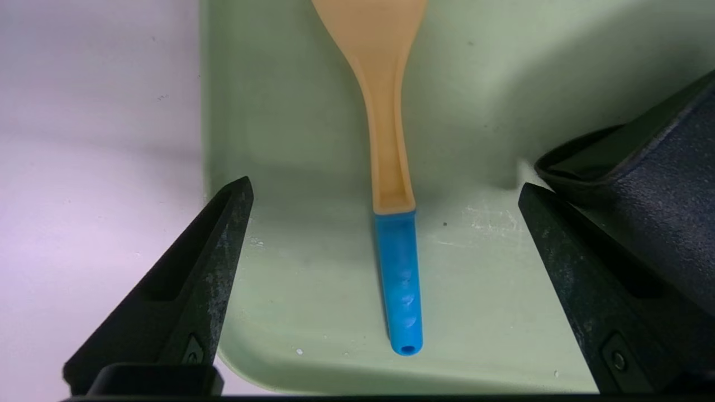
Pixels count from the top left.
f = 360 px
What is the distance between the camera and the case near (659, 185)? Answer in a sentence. Its depth is about 93 mm.
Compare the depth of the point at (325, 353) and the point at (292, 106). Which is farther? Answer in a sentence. The point at (325, 353), it's more distant.
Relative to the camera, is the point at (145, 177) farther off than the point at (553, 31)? yes
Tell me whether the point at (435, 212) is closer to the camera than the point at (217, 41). no
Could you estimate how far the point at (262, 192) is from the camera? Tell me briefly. About 135 mm.
